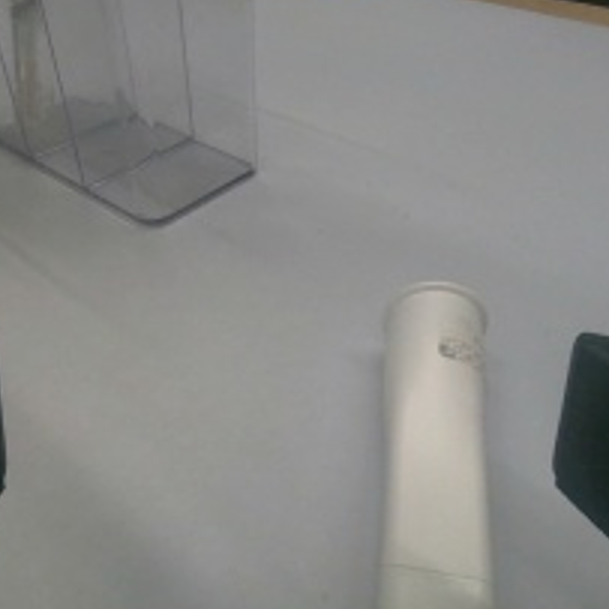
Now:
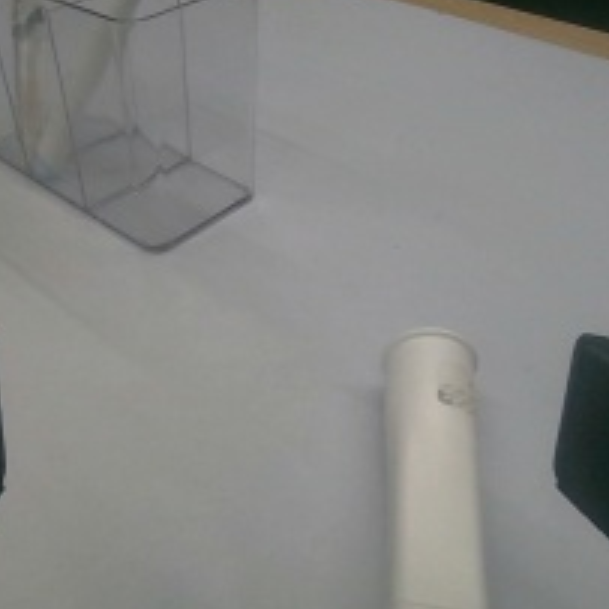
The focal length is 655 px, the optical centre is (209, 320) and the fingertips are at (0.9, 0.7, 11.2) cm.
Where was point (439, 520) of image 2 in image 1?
[436, 478]
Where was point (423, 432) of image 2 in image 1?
[421, 388]
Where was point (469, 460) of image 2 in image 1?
[472, 416]
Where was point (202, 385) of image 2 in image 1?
[194, 353]
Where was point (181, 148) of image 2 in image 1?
[183, 128]
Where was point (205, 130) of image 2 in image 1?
[207, 111]
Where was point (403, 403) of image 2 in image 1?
[402, 361]
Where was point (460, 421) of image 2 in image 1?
[464, 376]
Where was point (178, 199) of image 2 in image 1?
[178, 175]
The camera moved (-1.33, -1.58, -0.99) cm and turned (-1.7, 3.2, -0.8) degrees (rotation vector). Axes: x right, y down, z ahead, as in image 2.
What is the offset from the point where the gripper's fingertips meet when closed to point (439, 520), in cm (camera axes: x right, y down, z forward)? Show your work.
In image 1: (436, 478)
Lens distortion: small
Corrected for the turn = (436, 478) rotated by (1.7, -3.2, 0.8) degrees = (392, 458)
Disparity in y = 458 - 520 = -62 px
Pixels from centre = 458 - 320 = 138 px
Depth = (focal length * move down - pixels from centre * move ahead) / disparity = (655 * (-1.58) - 138 * (-0.99)) / (-62) = (-1034.9 - (-136.62)) / (-62) = -898.28 / (-62) = 14.5 cm
Right of the camera = (x - centre x) * depth / focal length = (439 - 209) * 14.5 / 655 = 5.1 cm
Down from the camera = (y - centre y) * depth / focal length = (520 - 320) * 14.5 / 655 = 4.4 cm
From the fingertips = (right, down, depth) - fingertips = (5.1, 4.4, 14.5) - (0.9, 0.7, 11.2) = (4.2, 3.7, 3.3) cm
Would closing now pinch that exact spot? no
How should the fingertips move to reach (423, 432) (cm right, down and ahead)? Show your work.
In image 1: (421, 388)
Lens distortion: small
Corrected for the turn = (421, 388) rotated by (1.7, -3.2, 0.8) degrees = (380, 370)
Disparity in y = 370 - 432 = -62 px
Pixels from centre = 370 - 320 = 50 px
Depth = (focal length * move down - pixels from centre * move ahead) / disparity = (655 * (-1.58) - 50 * (-0.99)) / (-62) = (-1034.9 - (-49.5)) / (-62) = -985.4 / (-62) = 15.9 cm
Right of the camera = (x - centre x) * depth / focal length = (423 - 209) * 15.9 / 655 = 5.2 cm
Down from the camera = (y - centre y) * depth / focal length = (432 - 320) * 15.9 / 655 = 2.7 cm
From the fingertips = (right, down, depth) - fingertips = (5.2, 2.7, 15.9) - (0.9, 0.7, 11.2) = (4.3, 2.0, 4.7) cm
Would closing now pinch that exact spot? no
